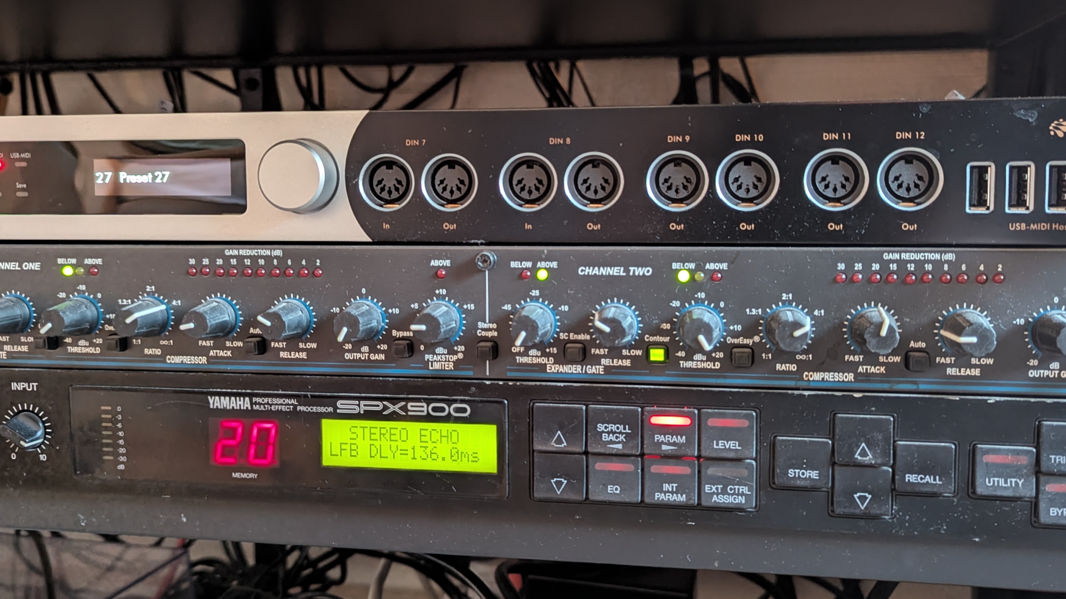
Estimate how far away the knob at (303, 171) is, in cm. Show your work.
Endpoints: (257, 176), (338, 176)
Actual size: about 2.7 cm
Size in the image = 338 - 257 = 81 px
Focal length: about 980 px
Depth = focal length * actual size / size in the image = 980 * 2.7 / 81 = 32.7 cm
